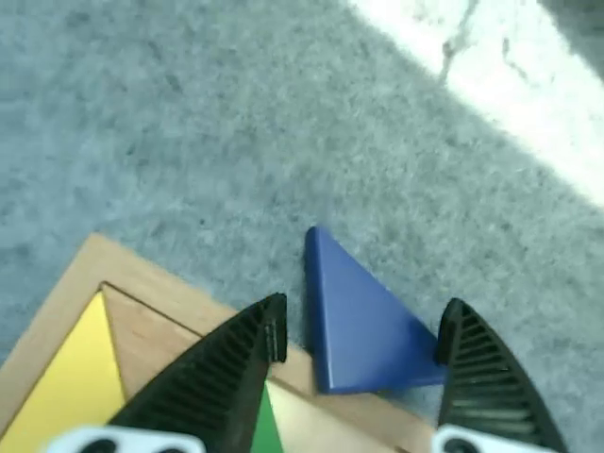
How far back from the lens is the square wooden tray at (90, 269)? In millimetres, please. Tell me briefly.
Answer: I'd say 117 millimetres.
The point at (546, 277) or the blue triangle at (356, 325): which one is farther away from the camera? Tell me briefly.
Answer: Farther: the point at (546, 277)
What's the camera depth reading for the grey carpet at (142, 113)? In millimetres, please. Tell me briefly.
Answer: That's 132 millimetres.
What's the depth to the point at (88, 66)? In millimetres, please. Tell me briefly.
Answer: The point at (88, 66) sits about 132 millimetres away.
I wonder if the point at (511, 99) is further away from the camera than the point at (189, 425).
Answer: Yes.
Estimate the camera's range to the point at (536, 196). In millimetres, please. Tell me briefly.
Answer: Its depth is about 143 millimetres.
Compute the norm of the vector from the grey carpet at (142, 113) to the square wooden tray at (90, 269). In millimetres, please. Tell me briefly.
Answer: 50 millimetres or so.
